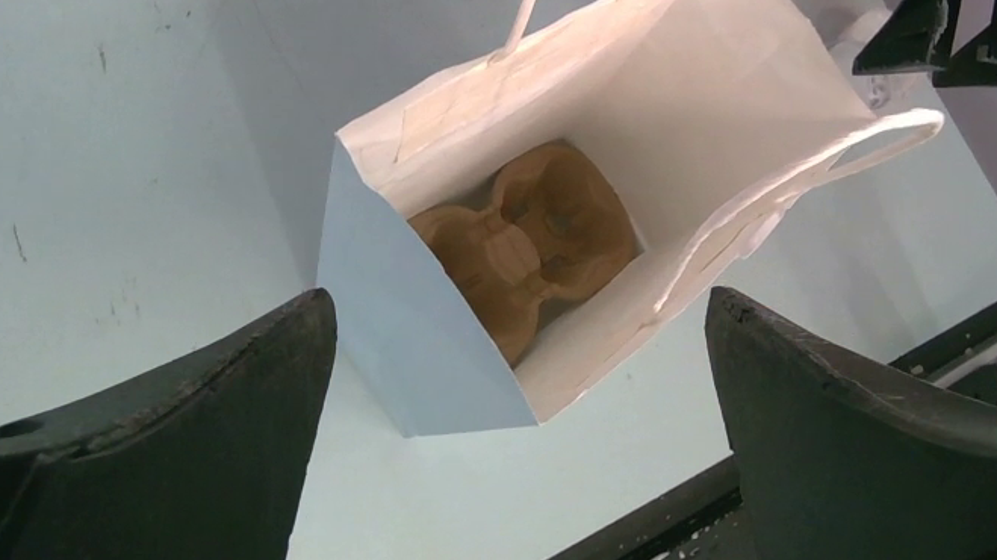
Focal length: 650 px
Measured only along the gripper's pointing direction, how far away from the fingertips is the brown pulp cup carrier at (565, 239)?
8.7 in.

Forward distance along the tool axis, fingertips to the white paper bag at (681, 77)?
8.5 in.

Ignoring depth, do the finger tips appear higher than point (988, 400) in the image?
Yes.

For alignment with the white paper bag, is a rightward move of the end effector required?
Yes.

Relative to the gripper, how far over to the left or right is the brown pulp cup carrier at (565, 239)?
Right 1.2 in.

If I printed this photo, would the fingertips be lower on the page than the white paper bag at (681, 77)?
Yes.

